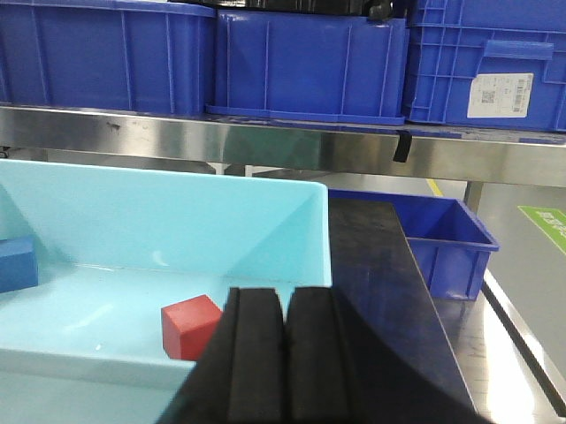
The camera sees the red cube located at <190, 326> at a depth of 292 mm.
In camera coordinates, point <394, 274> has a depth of 440 mm.
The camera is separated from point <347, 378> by 77 mm.
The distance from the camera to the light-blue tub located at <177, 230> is 411 mm.
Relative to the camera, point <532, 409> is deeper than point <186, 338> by 534 mm.
